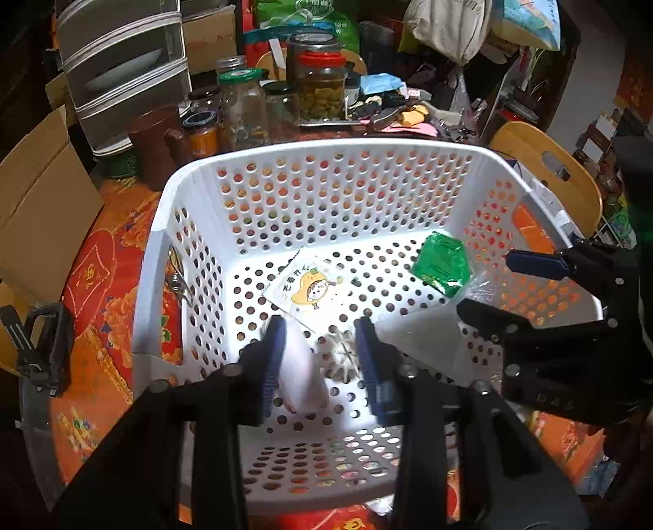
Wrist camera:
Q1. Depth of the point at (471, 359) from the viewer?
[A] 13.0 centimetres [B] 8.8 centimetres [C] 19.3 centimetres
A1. C

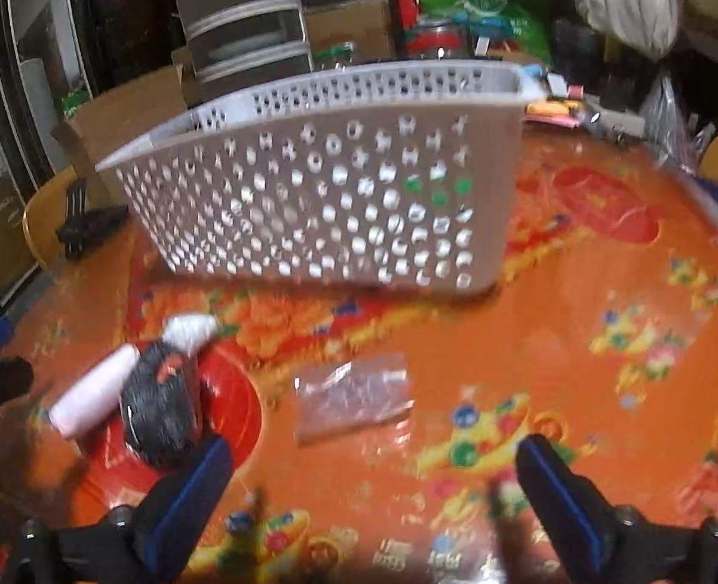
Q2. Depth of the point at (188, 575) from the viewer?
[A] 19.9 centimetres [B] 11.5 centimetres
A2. B

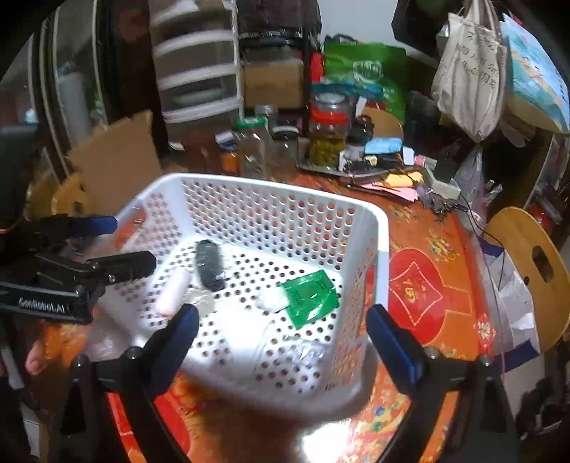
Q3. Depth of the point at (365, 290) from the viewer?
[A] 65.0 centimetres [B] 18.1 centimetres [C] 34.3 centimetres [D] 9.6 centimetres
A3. B

